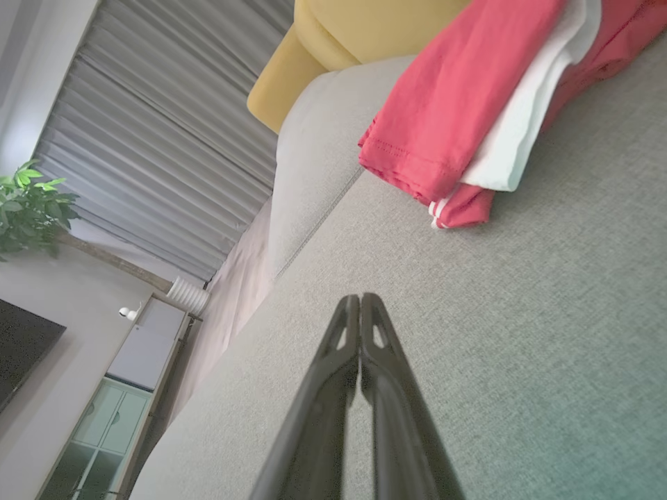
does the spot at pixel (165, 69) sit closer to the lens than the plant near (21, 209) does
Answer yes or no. no
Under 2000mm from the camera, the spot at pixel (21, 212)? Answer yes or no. no
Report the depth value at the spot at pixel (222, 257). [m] approximately 4.209m
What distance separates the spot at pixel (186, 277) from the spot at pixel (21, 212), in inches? approximately 66.1in
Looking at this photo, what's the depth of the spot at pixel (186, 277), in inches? approximately 165.4in
